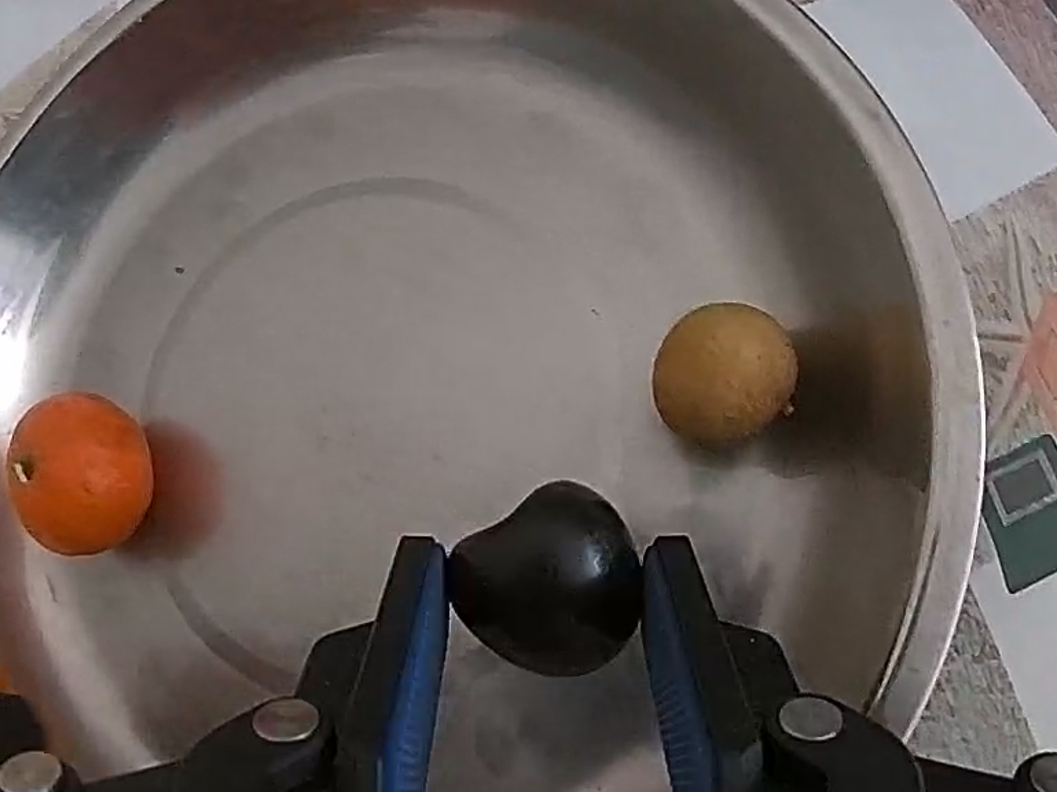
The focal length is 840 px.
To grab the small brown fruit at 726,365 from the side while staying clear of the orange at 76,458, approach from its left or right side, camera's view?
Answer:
Right.
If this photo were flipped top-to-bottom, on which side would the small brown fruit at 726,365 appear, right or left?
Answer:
Right.
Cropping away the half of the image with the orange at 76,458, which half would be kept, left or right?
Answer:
Right.
